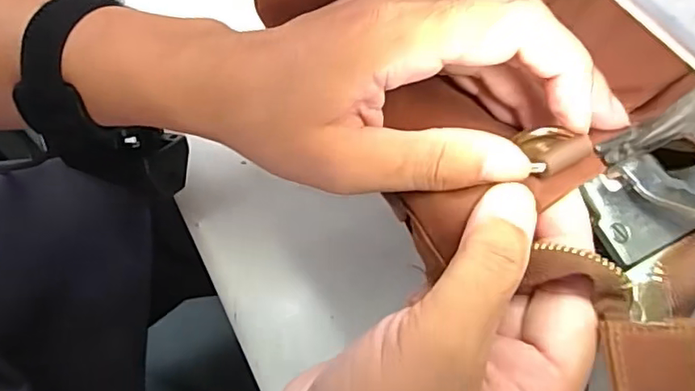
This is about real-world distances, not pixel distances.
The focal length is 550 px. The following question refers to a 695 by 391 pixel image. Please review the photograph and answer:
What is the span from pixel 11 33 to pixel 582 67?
9.19 inches

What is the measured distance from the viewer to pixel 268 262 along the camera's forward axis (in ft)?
1.07

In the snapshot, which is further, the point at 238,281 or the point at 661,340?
the point at 238,281

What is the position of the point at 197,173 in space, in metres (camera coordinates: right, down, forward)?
(-0.091, -0.014, 0.331)

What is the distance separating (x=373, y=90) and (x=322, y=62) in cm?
2.0

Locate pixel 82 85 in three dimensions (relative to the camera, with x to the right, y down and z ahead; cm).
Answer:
(-11.5, -4.8, 23.4)

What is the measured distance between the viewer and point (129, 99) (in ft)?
0.76

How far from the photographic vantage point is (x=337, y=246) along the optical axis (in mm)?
334

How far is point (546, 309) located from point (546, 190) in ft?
0.14

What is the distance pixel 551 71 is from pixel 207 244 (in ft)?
0.69

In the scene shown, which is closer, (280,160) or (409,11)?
(409,11)

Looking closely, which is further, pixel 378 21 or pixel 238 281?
pixel 238 281

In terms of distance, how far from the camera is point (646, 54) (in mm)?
236

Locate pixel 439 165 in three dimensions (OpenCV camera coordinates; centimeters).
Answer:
(3.2, -1.1, 19.5)

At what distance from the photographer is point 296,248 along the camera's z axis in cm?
33.0

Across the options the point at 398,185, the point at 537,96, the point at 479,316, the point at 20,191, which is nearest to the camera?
the point at 479,316

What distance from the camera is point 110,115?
0.816ft

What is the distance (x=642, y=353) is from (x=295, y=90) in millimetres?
143

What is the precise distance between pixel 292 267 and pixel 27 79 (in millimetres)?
170

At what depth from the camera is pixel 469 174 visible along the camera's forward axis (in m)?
0.20

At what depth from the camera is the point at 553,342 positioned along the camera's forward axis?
0.618ft

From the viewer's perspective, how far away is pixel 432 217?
21.0 cm

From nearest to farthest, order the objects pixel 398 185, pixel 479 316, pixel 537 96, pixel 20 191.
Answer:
pixel 479 316 → pixel 398 185 → pixel 537 96 → pixel 20 191
